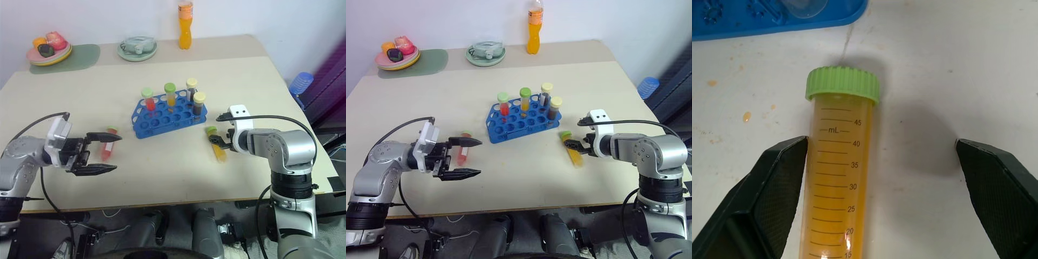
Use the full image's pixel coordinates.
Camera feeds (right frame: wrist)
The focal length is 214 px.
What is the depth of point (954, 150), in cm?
10.3
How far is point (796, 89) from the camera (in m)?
0.126
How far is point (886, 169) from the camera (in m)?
0.106
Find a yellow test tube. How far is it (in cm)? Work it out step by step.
Location: (837, 177)
Opposite edges: (807, 161), (867, 164)
Size in pixels = √((867 - 807)² + (164 - 161)²) = 60 px
Physical size ≈ 2.8 cm
Depth = focal length × physical size / size in pixels = 214 × 2.8 / 60 = 10.0 cm
